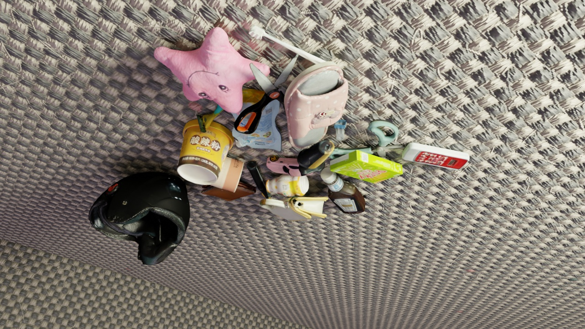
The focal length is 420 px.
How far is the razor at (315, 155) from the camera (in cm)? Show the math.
Opposite edges: (297, 163), (334, 145)
Actual span across the line of sight ≈ 8.9 cm
Span in the image = √((334 − 297)² + (163 − 145)²) = 41 px
Depth = focal length × actual span / span in the image = 420 × 8.9 / 41 = 91.2 cm
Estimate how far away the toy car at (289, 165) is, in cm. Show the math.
Opposite edges: (266, 164), (312, 171)
Actual span across the line of sight ≈ 11.6 cm
Span in the image = √((312 − 266)² + (171 − 164)²) = 47 px
Depth = focal length × actual span / span in the image = 420 × 11.6 / 47 = 103.7 cm
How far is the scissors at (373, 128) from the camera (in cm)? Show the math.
Opposite edges: (332, 152), (403, 148)
Actual span across the line of sight ≈ 15.1 cm
Span in the image = √((403 − 332)² + (152 − 148)²) = 71 px
Depth = focal length × actual span / span in the image = 420 × 15.1 / 71 = 89.3 cm
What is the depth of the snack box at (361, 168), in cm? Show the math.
Opposite edges: (336, 158), (398, 175)
Actual span across the line of sight ≈ 14.7 cm
Span in the image = √((398 − 336)² + (175 − 158)²) = 64 px
Depth = focal length × actual span / span in the image = 420 × 14.7 / 64 = 96.5 cm
